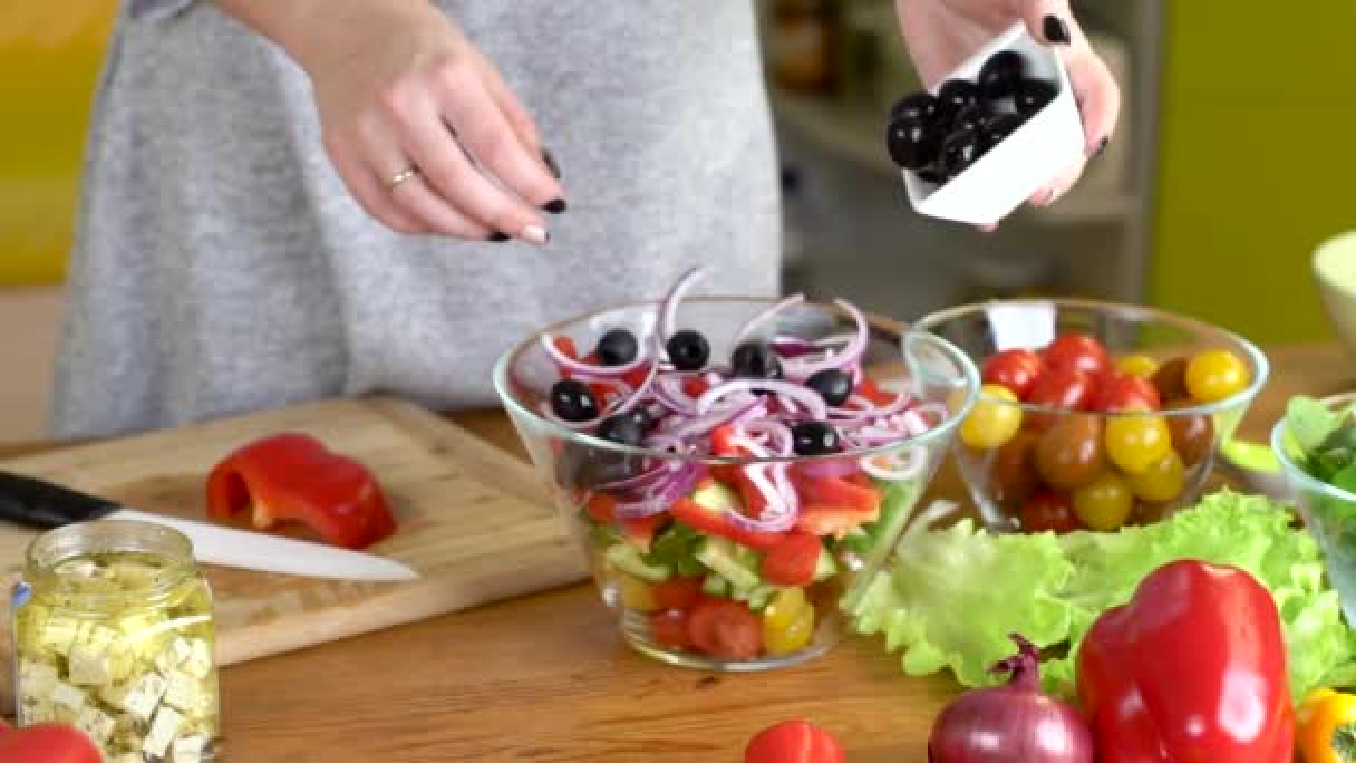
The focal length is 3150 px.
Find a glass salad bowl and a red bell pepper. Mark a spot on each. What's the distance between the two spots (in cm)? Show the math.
Glass salad bowl: pixel (732, 462), depth: about 138.0 cm
Red bell pepper: pixel (302, 489), depth: about 155.9 cm
Gap in the image plane: about 21.1 cm
Depth gap = 155.9 - 138.0 = 17.9 cm
Distance = sqrt(gap in the image plane^2 + depth gap^2) = sqrt(21.1^2 + 17.9^2) = 27.7 cm
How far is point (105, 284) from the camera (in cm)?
195.5
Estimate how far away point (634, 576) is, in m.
1.434
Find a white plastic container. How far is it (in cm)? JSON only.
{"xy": [1013, 150], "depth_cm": 141.9}
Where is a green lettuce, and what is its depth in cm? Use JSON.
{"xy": [1089, 581], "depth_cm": 145.9}
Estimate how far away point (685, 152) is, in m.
1.882
